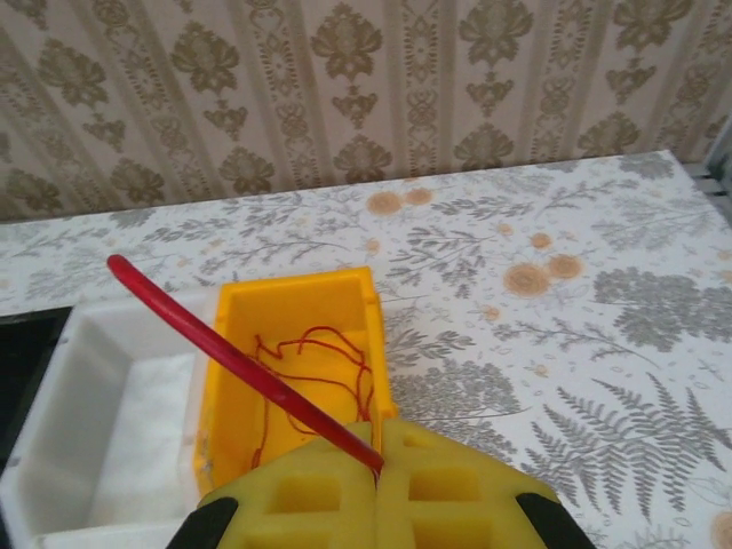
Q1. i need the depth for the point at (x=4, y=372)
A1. Around 39.9 cm.

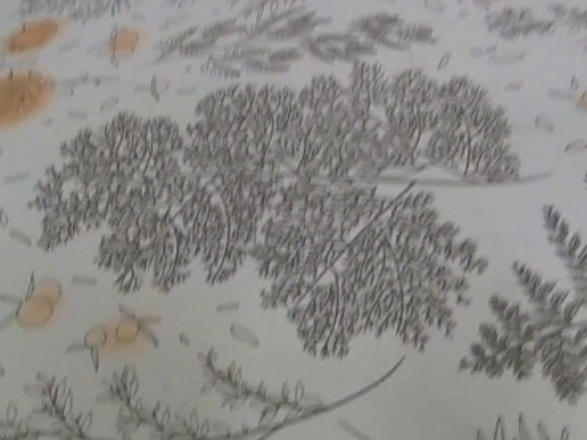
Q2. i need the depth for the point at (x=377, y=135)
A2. Around 19.9 cm.

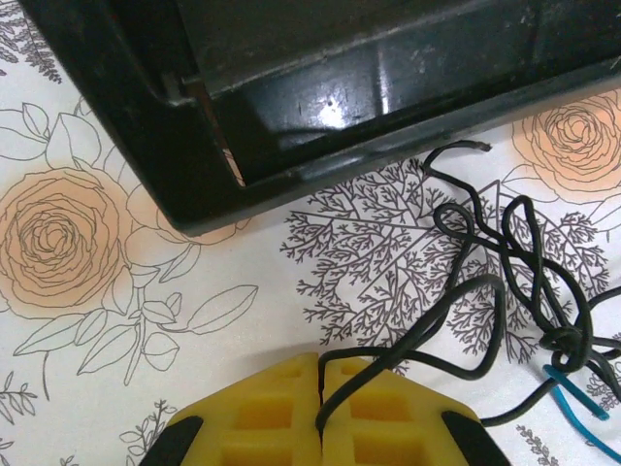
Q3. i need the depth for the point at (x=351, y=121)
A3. Around 6.7 cm.

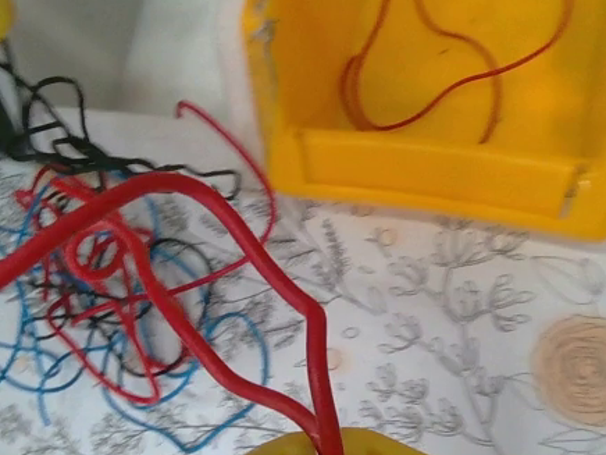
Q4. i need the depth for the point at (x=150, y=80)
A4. Around 27.8 cm.

